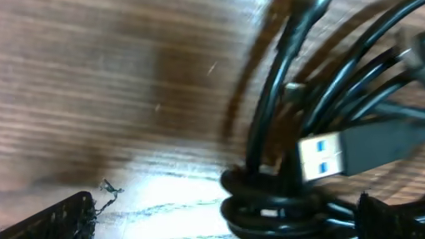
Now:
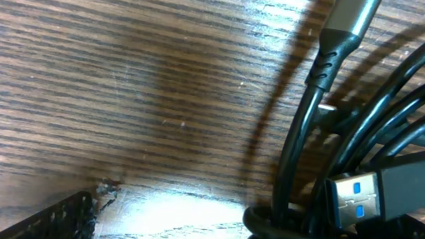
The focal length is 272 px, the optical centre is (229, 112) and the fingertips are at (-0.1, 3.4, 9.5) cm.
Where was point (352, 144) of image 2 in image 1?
[319, 108]
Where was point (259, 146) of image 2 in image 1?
[232, 127]
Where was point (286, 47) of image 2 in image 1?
[252, 31]
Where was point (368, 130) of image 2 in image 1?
[335, 95]
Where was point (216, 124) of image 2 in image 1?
[190, 108]
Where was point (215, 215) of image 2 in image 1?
[196, 192]
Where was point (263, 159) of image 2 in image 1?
[237, 139]
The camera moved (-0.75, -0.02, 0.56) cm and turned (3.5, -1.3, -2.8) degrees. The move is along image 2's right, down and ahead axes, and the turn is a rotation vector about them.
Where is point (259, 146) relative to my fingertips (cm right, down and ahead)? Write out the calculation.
In image 1: (232, 127)
Lens distortion: small
With the camera's turn undone = (232, 127) rotated by (-3.5, 1.3, 2.8) degrees = (237, 144)
Disparity in x = 237 − 259 = -22 px
Pixels from centre = 237 − 229 = 8 px
Depth = (focal length × move right − pixels from centre × move ahead) / disparity = (272 × (-0.75) − 8 × 0.56) / (-22) = (-204 − 4.48) / (-22) = -208.48 / (-22) = 9.5 cm
Right of the camera = (x − centre x) × depth / focal length = (259 − 229) × 9.5 / 272 = 1.0 cm
Down from the camera = (y − centre y) × depth / focal length = (146 − 112) × 9.5 / 272 = 1.2 cm
From the fingertips = (right, down, depth) − fingertips = (1.0, 1.2, 9.5) − (-0.1, 3.4, 9.5) = (1.1, -2.2, 0.0) cm
Between the fingers? no
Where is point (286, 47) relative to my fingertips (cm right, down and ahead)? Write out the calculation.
In image 1: (252, 31)
Lens distortion: small
With the camera's turn undone = (252, 31) rotated by (-3.5, 1.3, 2.8) degrees = (261, 50)
Disparity in x = 261 − 286 = -25 px
Pixels from centre = 261 − 229 = 32 px
Depth = (focal length × move right − pixels from centre × move ahead) / disparity = (272 × (-0.75) − 32 × 0.56) / (-25) = (-204 − 17.92) / (-25) = -221.92 / (-25) = 8.9 cm
Right of the camera = (x − centre x) × depth / focal length = (286 − 229) × 8.9 / 272 = 1.9 cm
Down from the camera = (y − centre y) × depth / focal length = (47 − 112) × 8.9 / 272 = -2.1 cm
From the fingertips = (right, down, depth) − fingertips = (1.9, -2.1, 8.9) − (-0.1, 3.4, 9.5) = (2.0, -5.5, -0.6) cm
Between the fingers? no
